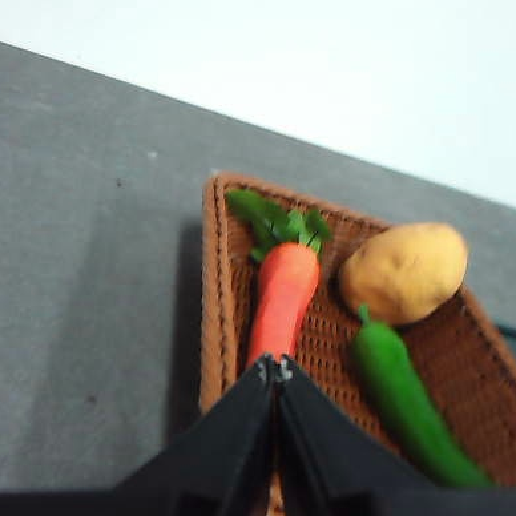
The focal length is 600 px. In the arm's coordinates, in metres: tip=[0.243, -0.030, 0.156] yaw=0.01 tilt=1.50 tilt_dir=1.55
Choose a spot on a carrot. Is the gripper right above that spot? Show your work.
Carrot: at (285, 299)
Where the gripper would land: below the picture
Error right in the picture ~ 0.040 m
Error up in the picture ~ 0.209 m
Picture right, in the arm's axes = (cos(yaw), sin(yaw)) = (cos(0.01), sin(0.01)) = (1.000, 0.010)
Picture up, in the arm's axes = (-sin(yaw), cos(yaw)) = (-0.010, 1.000)
Move = error right * picture right + error up * picture up = 0.040 * (1.000, 0.010) + 0.209 * (-0.010, 1.000) = (0.038, 0.209) m
Target = tip + move = (0.243, -0.030) + (0.038, 0.209) = (0.281, 0.179) m
Length of the move = sqrt(0.038**2 + 0.209**2) = 0.212 m
Lined up (within 0.02 m)? 0.212 >= 0.02, so no
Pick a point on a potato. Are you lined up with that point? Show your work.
Potato: at (404, 273)
Where the gripper would land: below the picture
Error right in the picture ~ 0.115 m
Error up in the picture ~ 0.251 m
Picture right, in the arm's axes = (cos(yaw), sin(yaw)) = (cos(0.01), sin(0.01)) = (1.000, 0.010)
Picture up, in the arm's axes = (-sin(yaw), cos(yaw)) = (-0.010, 1.000)
Move = error right * picture right + error up * picture up = 0.115 * (1.000, 0.010) + 0.251 * (-0.010, 1.000) = (0.112, 0.252) m
Target = tip + move = (0.243, -0.030) + (0.112, 0.252) = (0.355, 0.222) m
Length of the move = sqrt(0.112**2 + 0.252**2) = 0.276 m
Lined up (within 0.02 m)? 0.276 >= 0.02, so no
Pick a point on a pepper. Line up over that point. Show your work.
Pepper: at (411, 399)
Where the gripper would land: below the picture
Error right in the picture ~ 0.119 m
Error up in the picture ~ 0.167 m
Picture right, in the arm's axes = (cos(yaw), sin(yaw)) = (cos(0.01), sin(0.01)) = (1.000, 0.010)
Picture up, in the arm's axes = (-sin(yaw), cos(yaw)) = (-0.010, 1.000)
Move = error right * picture right + error up * picture up = 0.119 * (1.000, 0.010) + 0.167 * (-0.010, 1.000) = (0.117, 0.168) m
Target = tip + move = (0.243, -0.030) + (0.117, 0.168) = (0.360, 0.138) m
Length of the move = sqrt(0.117**2 + 0.168**2) = 0.205 m
Lined up to begin with (within 0.02 m)? 0.205 >= 0.02, so no
